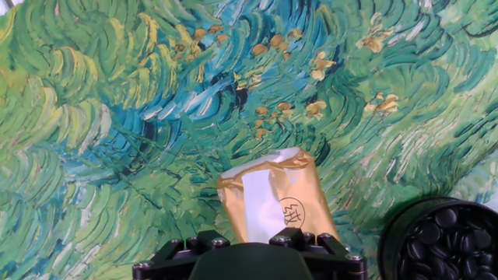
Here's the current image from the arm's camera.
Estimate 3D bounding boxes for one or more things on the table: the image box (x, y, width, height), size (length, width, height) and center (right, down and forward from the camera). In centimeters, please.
- orange paper package: [218, 148, 122, 95]; [9.3, 8.9, 8.8]; [2.4, 6.0, 33.2] cm

